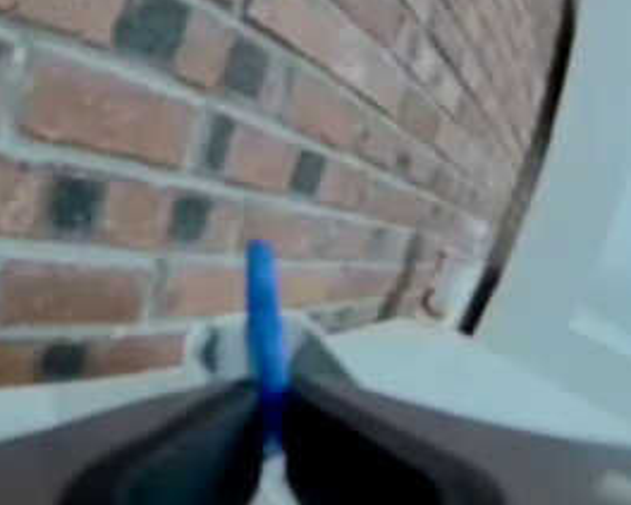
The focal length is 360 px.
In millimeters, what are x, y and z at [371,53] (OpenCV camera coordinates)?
(59, -192, 321)

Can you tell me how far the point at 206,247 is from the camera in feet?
0.89

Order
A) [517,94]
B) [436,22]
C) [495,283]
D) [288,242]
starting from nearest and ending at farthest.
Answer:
[288,242], [436,22], [517,94], [495,283]

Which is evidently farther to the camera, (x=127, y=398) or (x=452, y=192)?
(x=452, y=192)

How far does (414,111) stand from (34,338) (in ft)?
1.48

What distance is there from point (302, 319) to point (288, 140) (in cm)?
15.3

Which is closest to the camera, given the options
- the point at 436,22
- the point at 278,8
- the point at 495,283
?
the point at 278,8

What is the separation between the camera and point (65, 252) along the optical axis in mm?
189

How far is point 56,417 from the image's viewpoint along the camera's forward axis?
16.9cm

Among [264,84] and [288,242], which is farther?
[288,242]

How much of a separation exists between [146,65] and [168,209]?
0.10m

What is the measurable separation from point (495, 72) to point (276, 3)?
1.802 ft

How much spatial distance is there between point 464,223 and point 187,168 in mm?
450

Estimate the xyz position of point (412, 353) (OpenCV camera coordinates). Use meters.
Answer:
(0.125, 0.130, 0.465)

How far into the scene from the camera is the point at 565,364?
935mm

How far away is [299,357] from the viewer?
215mm

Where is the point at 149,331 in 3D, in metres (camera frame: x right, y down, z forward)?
(-0.127, 0.064, 0.262)

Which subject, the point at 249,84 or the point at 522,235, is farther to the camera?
the point at 522,235

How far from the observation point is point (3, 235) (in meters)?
0.16

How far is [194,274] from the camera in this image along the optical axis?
27.3cm

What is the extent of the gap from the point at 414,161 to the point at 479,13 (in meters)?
0.27

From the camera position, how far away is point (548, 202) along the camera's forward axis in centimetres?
97.1

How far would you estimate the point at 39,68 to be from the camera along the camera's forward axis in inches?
5.35
